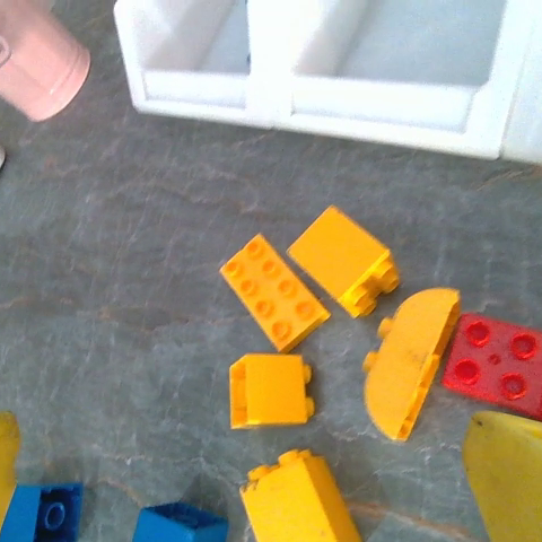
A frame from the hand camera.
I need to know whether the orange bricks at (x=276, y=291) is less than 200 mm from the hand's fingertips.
Yes
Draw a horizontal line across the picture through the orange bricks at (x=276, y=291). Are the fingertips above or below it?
Below
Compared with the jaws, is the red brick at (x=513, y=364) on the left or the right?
right
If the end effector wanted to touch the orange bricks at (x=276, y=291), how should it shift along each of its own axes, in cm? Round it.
right 2; down 4; forward 14
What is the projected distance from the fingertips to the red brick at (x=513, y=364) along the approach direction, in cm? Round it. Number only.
7
